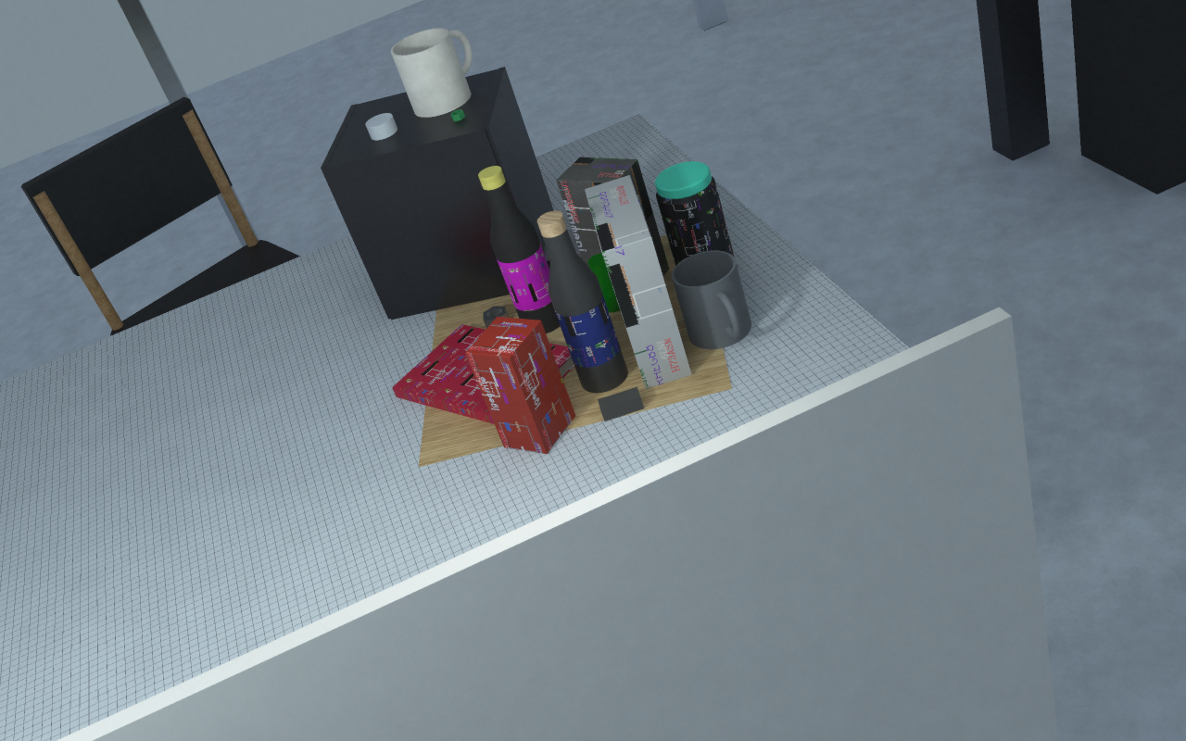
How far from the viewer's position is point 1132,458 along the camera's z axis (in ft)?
7.85

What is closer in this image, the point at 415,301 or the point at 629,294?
the point at 629,294

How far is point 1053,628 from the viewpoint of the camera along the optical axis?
2.13 meters

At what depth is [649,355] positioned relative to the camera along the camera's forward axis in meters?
1.50

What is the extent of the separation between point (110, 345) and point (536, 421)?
906 millimetres

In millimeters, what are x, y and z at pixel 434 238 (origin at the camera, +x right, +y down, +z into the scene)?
(-218, -181, 1748)

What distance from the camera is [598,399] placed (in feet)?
4.94

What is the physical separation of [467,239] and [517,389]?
38.7cm

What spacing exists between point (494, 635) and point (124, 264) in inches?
143.34

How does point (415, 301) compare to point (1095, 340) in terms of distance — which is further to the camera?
point (1095, 340)

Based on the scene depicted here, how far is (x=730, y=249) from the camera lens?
1660mm

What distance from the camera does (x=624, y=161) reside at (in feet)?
5.38

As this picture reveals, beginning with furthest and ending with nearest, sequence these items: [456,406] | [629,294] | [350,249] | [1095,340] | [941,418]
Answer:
[1095,340], [350,249], [456,406], [629,294], [941,418]

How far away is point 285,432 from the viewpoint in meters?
1.67

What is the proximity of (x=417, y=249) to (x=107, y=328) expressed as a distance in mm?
2643

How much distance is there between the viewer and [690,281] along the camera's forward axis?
1.58 metres

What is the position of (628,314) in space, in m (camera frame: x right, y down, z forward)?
(0.041, -0.064, 1.465)
